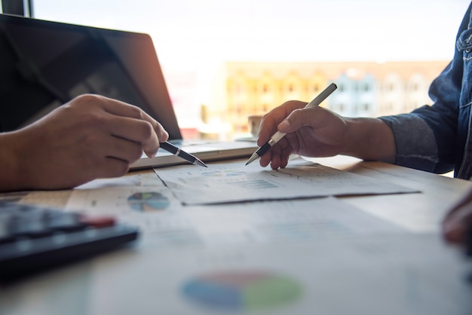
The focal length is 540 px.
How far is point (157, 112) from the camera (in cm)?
88.5
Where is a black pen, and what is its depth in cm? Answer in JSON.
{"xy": [283, 134], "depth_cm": 66.3}
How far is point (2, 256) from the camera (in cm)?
36.2
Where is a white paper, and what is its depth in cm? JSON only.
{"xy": [268, 183], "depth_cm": 56.1}
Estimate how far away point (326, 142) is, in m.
0.708
